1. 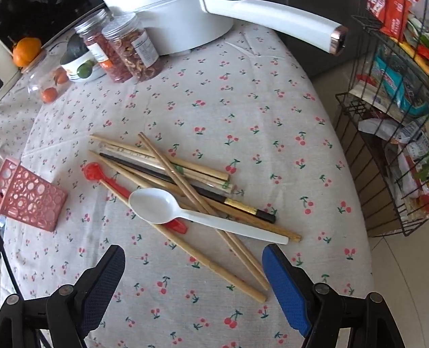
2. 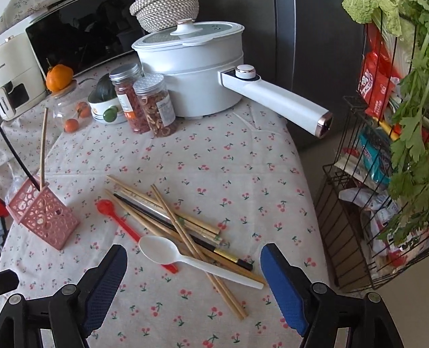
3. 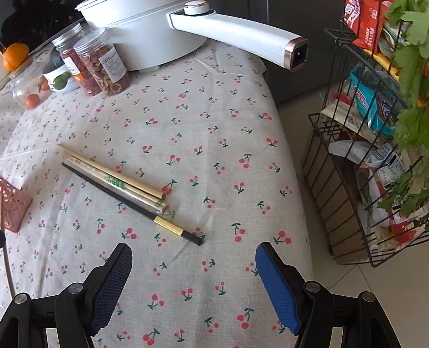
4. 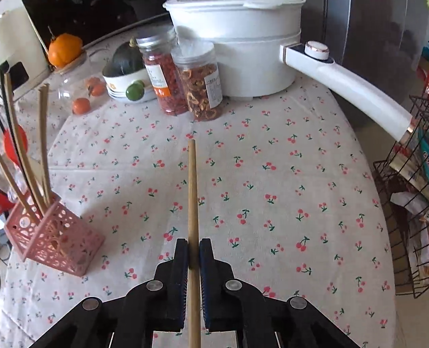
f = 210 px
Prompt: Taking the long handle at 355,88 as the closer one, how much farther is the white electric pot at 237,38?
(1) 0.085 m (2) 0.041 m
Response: 2

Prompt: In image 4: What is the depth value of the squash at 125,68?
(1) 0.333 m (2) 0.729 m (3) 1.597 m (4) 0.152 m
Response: 1

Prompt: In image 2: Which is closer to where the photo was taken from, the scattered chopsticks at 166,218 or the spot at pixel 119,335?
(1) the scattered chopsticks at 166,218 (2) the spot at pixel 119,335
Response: 2

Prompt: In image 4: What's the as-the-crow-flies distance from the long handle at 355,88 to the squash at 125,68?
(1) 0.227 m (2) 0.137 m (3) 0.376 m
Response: 3

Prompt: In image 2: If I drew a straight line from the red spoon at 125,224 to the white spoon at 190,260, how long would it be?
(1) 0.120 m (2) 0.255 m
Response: 1

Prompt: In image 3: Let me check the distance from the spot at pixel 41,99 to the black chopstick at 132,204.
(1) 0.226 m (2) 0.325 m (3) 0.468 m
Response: 3

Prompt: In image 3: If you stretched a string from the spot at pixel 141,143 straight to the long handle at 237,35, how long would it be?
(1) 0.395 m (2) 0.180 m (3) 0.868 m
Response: 2

